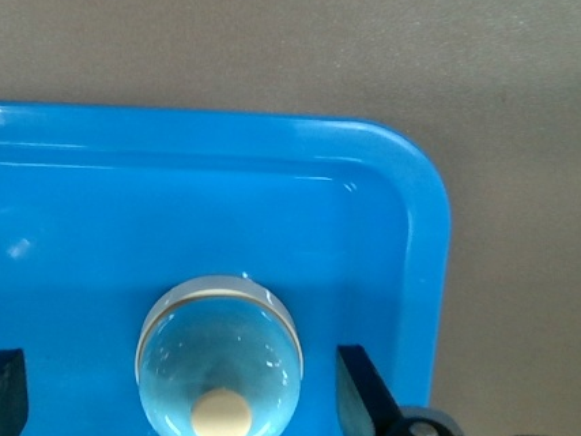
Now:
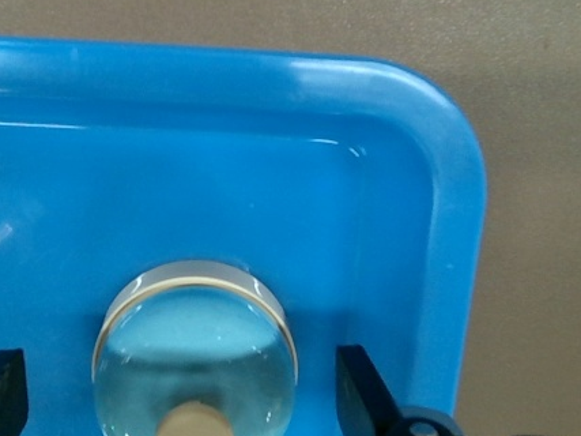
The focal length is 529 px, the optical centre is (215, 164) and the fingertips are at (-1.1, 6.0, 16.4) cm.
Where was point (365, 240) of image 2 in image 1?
[355, 258]
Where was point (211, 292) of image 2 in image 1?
[231, 301]
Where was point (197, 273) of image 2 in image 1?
[220, 286]
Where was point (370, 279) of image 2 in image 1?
[360, 290]
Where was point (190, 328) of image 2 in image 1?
[215, 331]
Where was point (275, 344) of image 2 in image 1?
[284, 343]
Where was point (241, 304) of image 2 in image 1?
[256, 311]
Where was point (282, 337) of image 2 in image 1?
[289, 337]
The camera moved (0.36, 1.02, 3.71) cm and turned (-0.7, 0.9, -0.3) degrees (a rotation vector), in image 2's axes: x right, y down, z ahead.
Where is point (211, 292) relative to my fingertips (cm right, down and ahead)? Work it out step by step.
In image 1: (231, 301)
Lens distortion: small, but the parallax is too slight for a reliable depth
Estimated depth ≈ 14.9 cm
Right of the camera = (x - centre x) · depth / focal length = (211 - 215) · 14.9 / 529 = -0.1 cm
Down from the camera = (y - centre y) · depth / focal length = (292 - 164) · 14.9 / 529 = 3.6 cm
Offset = (right, down, depth) - fingertips = (-0.1, 3.6, 14.9) - (-1.1, 6.0, 16.4) = (1.0, -2.4, -1.5) cm
Would the fingertips close on that exact spot? no
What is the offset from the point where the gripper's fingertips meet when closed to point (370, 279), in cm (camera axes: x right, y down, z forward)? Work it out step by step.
In image 1: (360, 290)
Lens distortion: small
Corrected for the turn = (360, 290) rotated by (0.7, -0.9, 0.3) degrees = (350, 283)
Shift in x = 350 - 370 = -20 px
Pixels from centre = 350 - 215 = 135 px
Depth = (focal length · move right - pixels from centre · move ahead) / shift = (529 · 0.36 - 135 · 3.71) / (-20) = (190.44 - 500.85) / (-20) = -310.41 / (-20) = 15.5 cm
Right of the camera = (x - centre x) · depth / focal length = (370 - 215) · 15.5 / 529 = 4.5 cm
Down from the camera = (y - centre y) · depth / focal length = (279 - 164) · 15.5 / 529 = 3.4 cm
Offset = (right, down, depth) - fingertips = (4.5, 3.4, 15.5) - (-1.1, 6.0, 16.4) = (5.6, -2.6, -0.9) cm
Would the fingertips close on that exact spot? no
